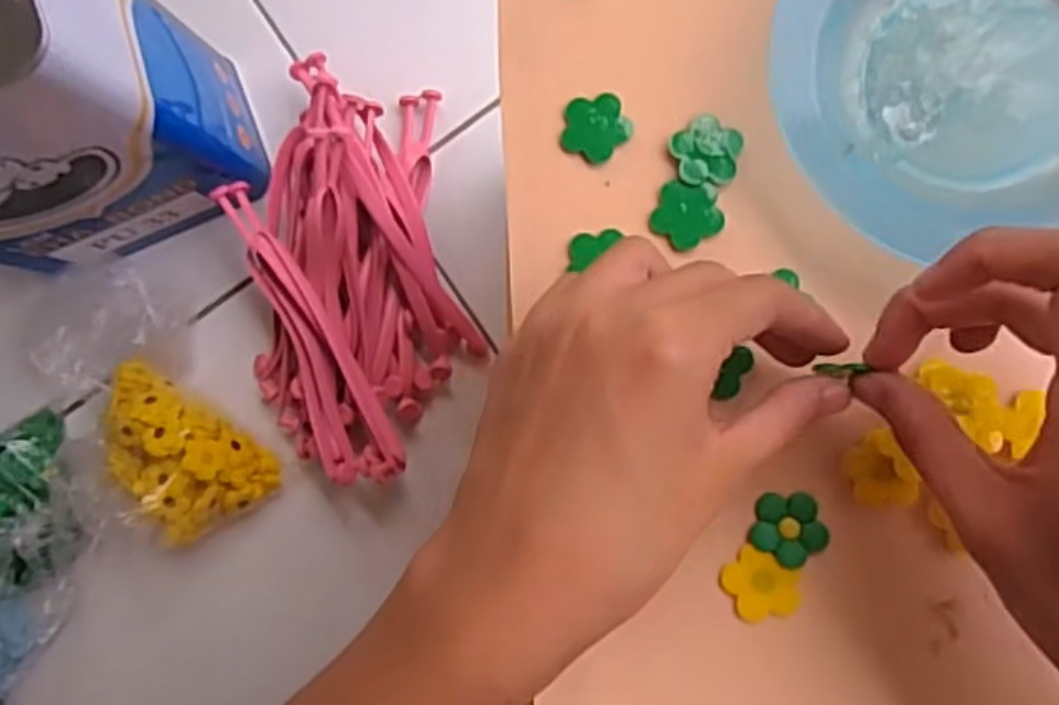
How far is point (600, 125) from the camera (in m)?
0.303
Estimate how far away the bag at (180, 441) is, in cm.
54.3
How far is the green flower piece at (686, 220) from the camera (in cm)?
30.0
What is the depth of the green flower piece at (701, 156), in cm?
29.8
